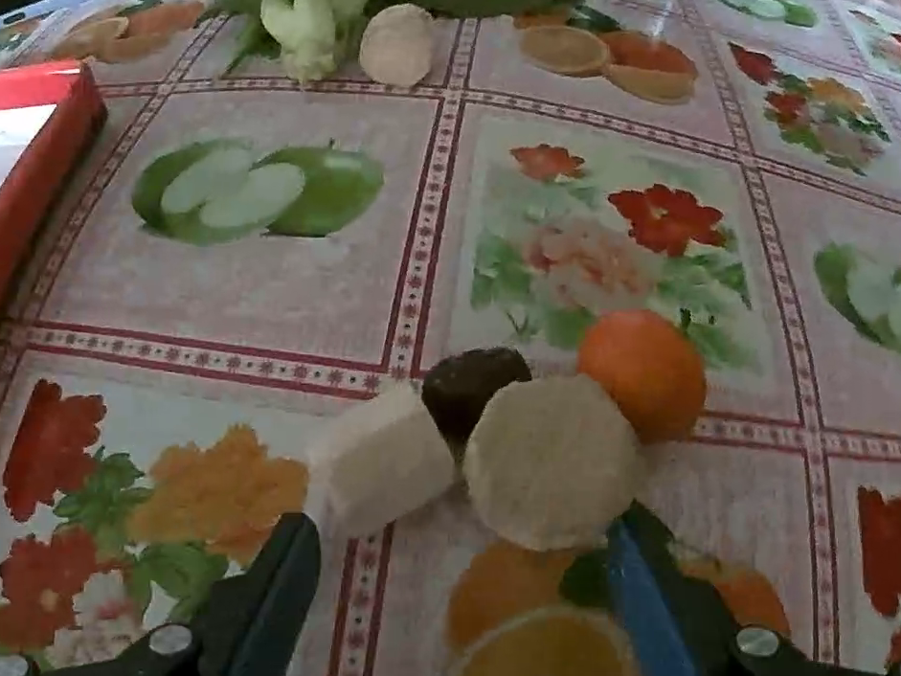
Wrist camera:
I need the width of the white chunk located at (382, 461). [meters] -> 0.026 meters
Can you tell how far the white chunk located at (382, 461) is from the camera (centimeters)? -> 11.5 centimeters
